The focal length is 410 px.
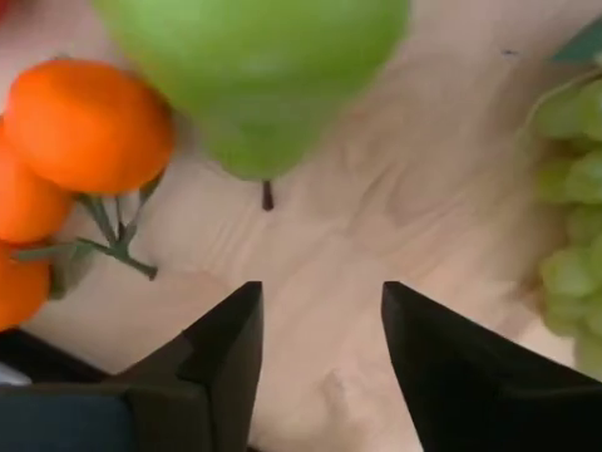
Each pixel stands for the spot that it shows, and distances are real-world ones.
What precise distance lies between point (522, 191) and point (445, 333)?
11.6 centimetres

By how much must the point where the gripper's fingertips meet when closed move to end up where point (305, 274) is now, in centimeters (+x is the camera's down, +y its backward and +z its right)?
(0.1, -6.8, -0.3)

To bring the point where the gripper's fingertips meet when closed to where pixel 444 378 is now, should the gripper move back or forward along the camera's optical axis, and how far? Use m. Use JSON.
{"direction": "back", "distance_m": 0.038}

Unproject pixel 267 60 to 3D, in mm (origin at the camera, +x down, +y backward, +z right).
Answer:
(-33, -80, -7)

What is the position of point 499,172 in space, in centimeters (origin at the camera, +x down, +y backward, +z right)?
(-2.1, -16.2, 7.8)

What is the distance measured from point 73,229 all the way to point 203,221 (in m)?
0.052

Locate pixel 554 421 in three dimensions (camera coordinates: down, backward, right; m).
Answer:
(0.022, -0.047, 0.029)

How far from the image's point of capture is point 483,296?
18.6cm

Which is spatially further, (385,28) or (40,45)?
(40,45)

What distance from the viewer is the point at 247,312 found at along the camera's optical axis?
0.084 m

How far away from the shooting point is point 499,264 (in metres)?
0.179

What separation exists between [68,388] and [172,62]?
6.9 cm

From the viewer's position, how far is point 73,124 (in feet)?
0.336

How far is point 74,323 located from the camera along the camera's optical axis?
0.183 metres

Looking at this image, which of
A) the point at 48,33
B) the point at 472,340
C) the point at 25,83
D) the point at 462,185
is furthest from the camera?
the point at 462,185

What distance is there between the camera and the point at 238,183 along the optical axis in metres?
0.160

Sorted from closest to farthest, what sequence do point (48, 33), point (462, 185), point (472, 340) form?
1. point (472, 340)
2. point (48, 33)
3. point (462, 185)

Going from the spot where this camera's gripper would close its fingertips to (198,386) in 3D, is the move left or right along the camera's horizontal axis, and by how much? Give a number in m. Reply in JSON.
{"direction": "left", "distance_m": 0.020}

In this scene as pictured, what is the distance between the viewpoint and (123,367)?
194 millimetres

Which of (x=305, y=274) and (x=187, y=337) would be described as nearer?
(x=187, y=337)

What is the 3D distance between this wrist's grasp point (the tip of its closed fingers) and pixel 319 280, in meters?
0.070

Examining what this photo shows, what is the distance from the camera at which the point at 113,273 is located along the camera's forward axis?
17.3cm

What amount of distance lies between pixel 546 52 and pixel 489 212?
0.061 m

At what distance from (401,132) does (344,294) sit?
74mm

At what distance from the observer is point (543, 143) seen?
15.8 cm

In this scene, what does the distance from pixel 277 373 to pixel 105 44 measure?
0.159m

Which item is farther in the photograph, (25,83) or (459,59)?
(459,59)
